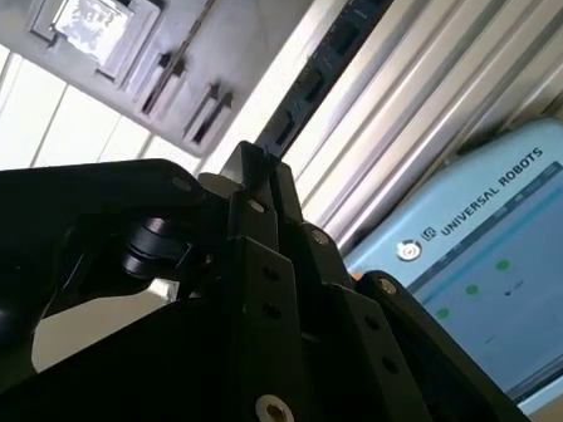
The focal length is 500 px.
Query: Depth of the ram at (349, 29) from the viewer in centimetres?
Result: 14.4 cm
Query: Is the surface at (543, 353) nearer to the camera than the surface at (499, 211), or the other way round?
Result: The surface at (499, 211)
Query: From the camera, how far is the surface at (378, 153) in centimetres?
Result: 35.1 cm
Query: If I'm looking through this camera, how far away is the surface at (404, 229) in centimetres?
Result: 34.3 cm
Query: Tell me how far into the scene the surface at (55, 212) sits, measured from the camera. Measure in centimetres.
Result: 8.2 cm
Query: The ram at (349, 29) to the surface at (543, 353), how far in centimetres?
Result: 36.4 cm
Query: From this vantage point, how far off is the surface at (158, 265) in centimetres?
Result: 10.4 cm
Query: How long would a straight line from the surface at (76, 299) to the surface at (55, 212) be in centimetres?
Result: 1.8 cm
